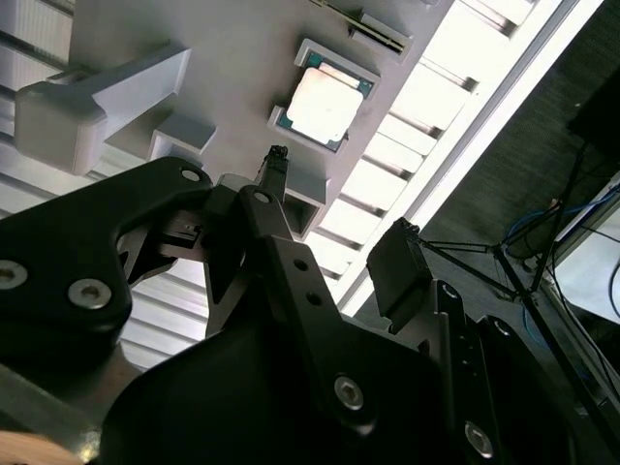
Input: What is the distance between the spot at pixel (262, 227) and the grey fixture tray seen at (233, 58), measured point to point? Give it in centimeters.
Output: About 20.3 centimeters.
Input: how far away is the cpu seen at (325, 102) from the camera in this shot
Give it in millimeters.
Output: About 259 millimeters.
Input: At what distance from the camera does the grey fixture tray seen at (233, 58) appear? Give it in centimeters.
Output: About 26.1 centimeters.
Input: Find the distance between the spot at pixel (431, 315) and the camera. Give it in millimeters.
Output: About 104 millimeters.
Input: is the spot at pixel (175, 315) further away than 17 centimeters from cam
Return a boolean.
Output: True
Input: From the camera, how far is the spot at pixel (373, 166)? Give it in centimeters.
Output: About 30.7 centimeters.
